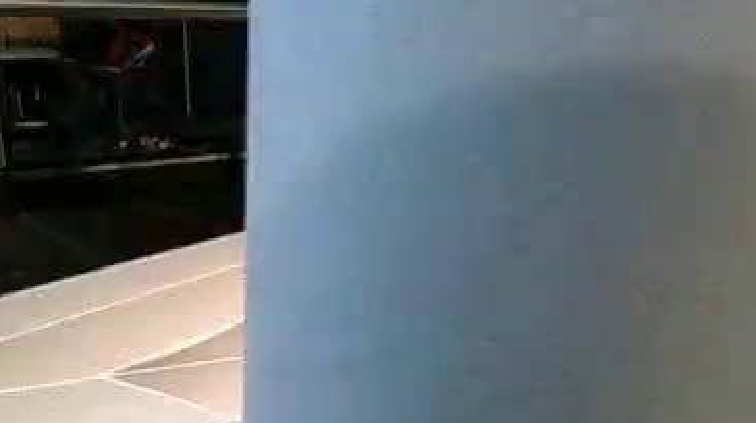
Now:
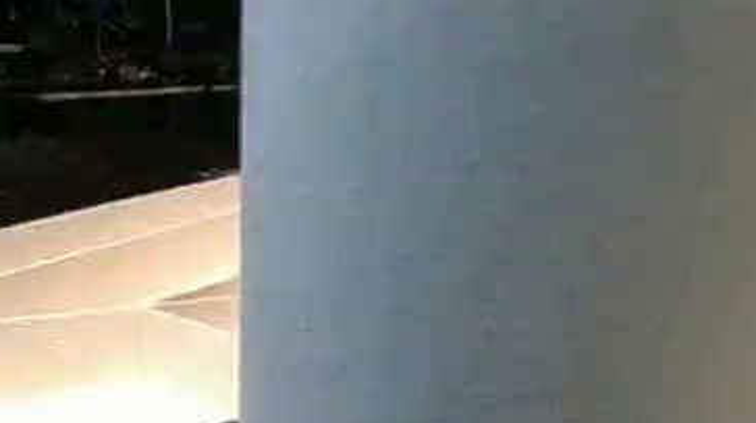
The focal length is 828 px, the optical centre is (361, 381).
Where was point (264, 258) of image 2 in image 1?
moved
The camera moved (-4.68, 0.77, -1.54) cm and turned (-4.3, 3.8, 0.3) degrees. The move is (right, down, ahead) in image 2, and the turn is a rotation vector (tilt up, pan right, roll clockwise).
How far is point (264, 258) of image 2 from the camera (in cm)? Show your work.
Match in image 1: it moved, so can't triangulate
Depth by eye ≈ 5.9 cm
